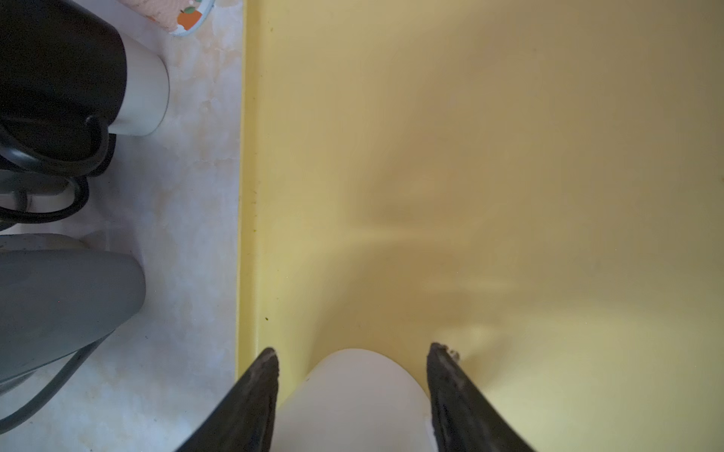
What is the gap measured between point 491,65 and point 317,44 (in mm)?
96

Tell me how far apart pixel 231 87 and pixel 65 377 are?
248 millimetres

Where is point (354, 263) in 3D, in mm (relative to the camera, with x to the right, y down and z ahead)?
(2, 27, 148)

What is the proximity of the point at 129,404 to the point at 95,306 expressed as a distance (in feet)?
0.381

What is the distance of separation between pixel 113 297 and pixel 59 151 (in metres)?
0.111

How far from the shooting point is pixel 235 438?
0.062 metres

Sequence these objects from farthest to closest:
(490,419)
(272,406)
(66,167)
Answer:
1. (66,167)
2. (272,406)
3. (490,419)

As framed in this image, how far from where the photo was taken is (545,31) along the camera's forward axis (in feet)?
0.361

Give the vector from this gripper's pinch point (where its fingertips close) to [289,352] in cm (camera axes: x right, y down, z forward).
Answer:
(-4.0, 3.5, 7.3)

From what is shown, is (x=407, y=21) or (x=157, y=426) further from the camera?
(x=157, y=426)

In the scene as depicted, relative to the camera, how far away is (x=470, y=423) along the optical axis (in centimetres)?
6.2

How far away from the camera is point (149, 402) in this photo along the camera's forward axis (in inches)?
9.04

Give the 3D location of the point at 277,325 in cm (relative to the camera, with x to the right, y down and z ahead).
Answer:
(-5.0, 7.0, 17.0)

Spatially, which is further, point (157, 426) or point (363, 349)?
point (157, 426)

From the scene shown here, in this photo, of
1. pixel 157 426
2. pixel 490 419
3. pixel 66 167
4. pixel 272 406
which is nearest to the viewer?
pixel 490 419

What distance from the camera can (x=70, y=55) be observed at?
0.496 ft

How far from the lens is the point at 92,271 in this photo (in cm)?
19.6

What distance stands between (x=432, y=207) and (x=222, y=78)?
17.2 cm

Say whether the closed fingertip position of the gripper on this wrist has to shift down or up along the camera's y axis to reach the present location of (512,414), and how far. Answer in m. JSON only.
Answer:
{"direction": "down", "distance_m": 0.038}

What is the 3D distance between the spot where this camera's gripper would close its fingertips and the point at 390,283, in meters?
0.053

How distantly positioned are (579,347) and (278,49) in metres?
0.216

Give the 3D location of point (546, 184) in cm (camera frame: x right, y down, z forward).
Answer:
(8.6, -1.3, 11.2)

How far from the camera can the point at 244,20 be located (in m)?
0.160

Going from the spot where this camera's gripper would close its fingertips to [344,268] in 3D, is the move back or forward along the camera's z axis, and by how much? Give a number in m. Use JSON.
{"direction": "forward", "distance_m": 0.056}

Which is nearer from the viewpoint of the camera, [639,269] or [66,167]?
[639,269]

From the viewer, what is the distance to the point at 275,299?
6.67 inches

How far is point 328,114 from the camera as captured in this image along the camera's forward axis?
15.0cm
